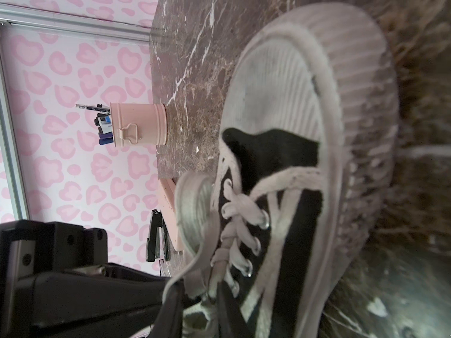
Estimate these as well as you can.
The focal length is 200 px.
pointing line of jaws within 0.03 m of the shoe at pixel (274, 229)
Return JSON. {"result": false}
